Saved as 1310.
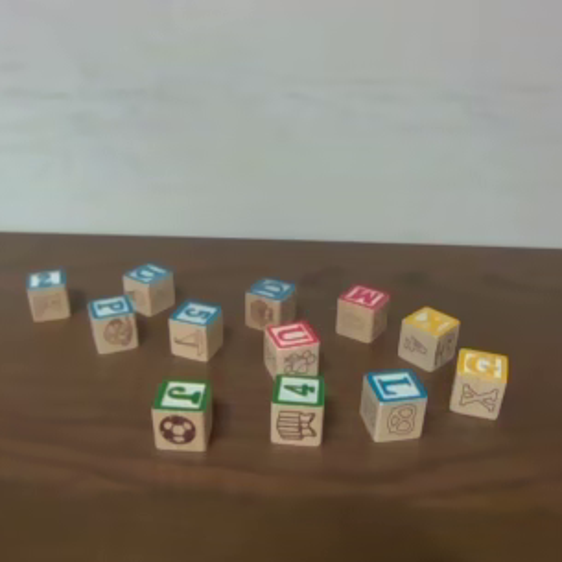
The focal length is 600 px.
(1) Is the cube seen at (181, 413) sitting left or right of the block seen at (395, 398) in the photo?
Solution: left
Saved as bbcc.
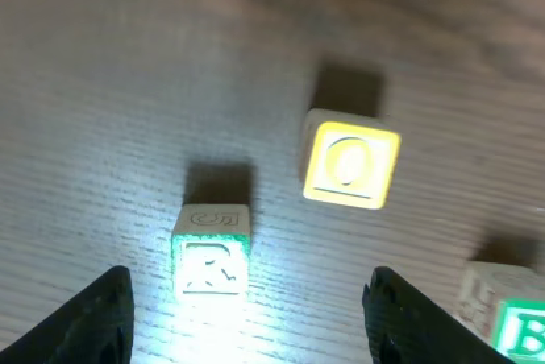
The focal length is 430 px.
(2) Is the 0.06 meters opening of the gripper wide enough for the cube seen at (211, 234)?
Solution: yes
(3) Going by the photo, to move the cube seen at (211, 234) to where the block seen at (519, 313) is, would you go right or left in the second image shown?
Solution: right
